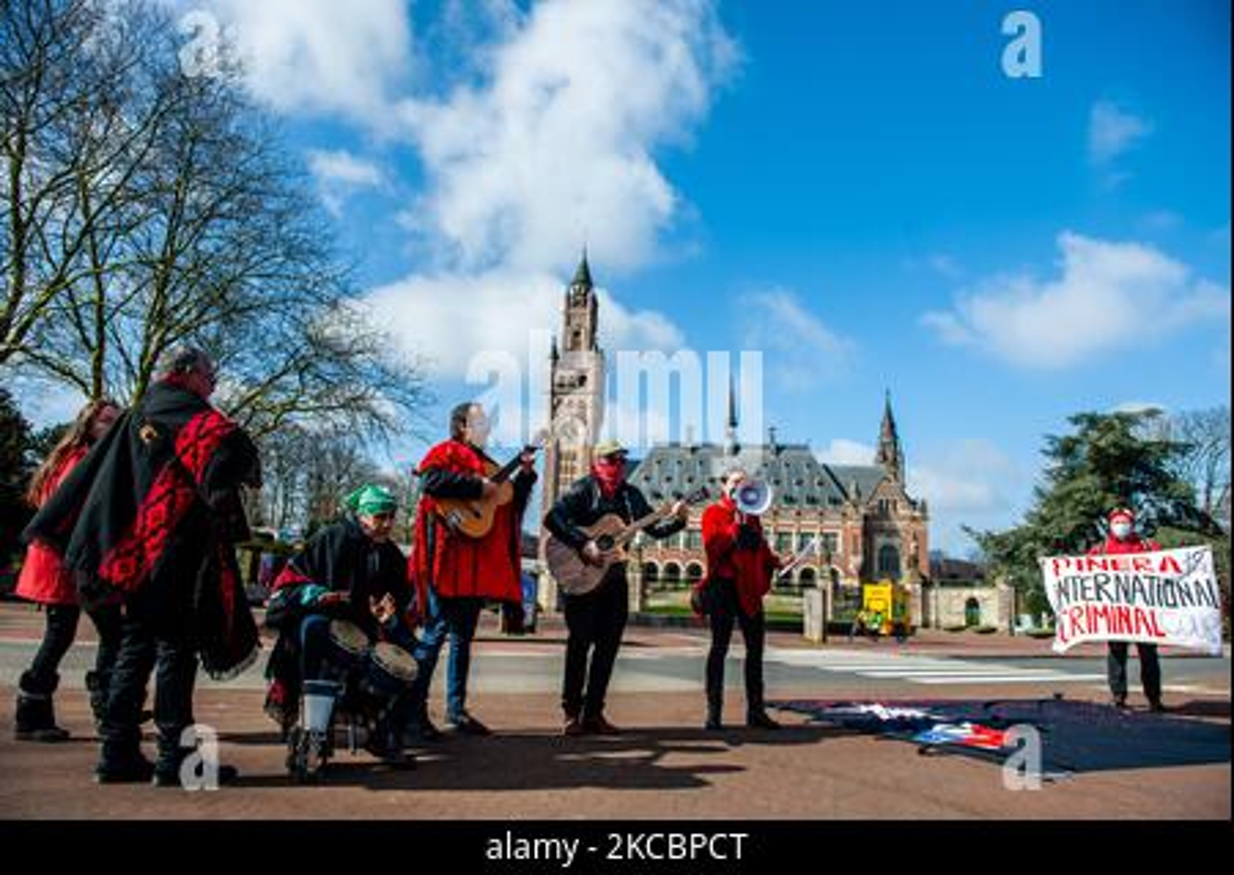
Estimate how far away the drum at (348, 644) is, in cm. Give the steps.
Edge pixels: (331, 620), (365, 656)
True size ≈ 26.3 cm
Apparent size = √((365 - 331)² + (656 - 620)²) = 50 px
Focal length ≈ 860 px
Distance = focal length · true size / apparent size = 860 · 26.3 / 50 = 452.4 cm
